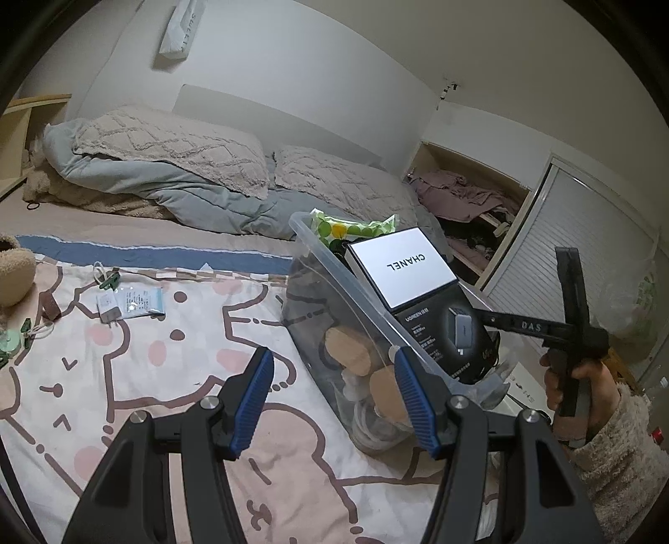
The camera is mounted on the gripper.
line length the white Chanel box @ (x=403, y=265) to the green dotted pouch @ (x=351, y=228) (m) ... 0.154
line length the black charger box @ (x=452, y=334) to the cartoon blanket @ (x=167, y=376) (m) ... 0.346
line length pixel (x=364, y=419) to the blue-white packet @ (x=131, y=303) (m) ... 0.393
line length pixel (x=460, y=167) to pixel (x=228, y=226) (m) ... 1.432
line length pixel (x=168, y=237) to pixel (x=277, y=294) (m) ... 0.327
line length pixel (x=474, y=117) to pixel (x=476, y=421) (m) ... 1.661
